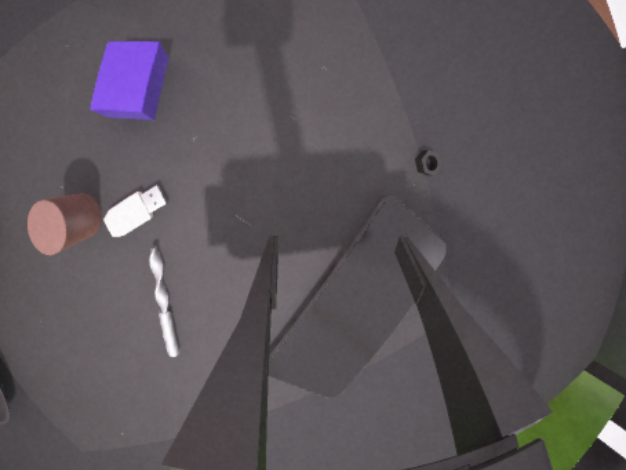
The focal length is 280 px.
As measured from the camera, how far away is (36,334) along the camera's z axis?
13.8 cm

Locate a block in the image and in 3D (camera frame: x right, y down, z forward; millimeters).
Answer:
[130,80], at (-93, -79, 109)

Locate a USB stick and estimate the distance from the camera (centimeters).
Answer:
[134,211], 13.9 centimeters

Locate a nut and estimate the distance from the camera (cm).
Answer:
(433, 163), 18.6 cm

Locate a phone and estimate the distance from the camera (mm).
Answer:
(353, 303), 187 mm

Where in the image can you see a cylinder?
(62, 222)

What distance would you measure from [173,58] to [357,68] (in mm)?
118

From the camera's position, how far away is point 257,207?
0.543 feet

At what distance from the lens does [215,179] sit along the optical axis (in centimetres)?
15.6

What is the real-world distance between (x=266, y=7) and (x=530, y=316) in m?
0.416

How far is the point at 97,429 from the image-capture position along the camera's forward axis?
0.544 feet

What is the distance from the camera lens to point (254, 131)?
155mm

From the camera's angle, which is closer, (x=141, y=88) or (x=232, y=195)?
(x=141, y=88)

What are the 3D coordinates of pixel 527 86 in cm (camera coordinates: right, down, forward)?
(22.5, -15.0, 20.6)

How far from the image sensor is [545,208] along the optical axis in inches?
9.59

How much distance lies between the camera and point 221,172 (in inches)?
6.13

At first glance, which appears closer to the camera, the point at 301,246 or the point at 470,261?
the point at 301,246

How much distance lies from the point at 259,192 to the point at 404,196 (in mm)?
99

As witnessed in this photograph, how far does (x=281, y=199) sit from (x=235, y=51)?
9.7 centimetres

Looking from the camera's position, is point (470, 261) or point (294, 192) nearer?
point (294, 192)

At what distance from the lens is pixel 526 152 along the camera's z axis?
219 mm

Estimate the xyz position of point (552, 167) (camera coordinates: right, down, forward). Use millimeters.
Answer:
(274, -73, 237)
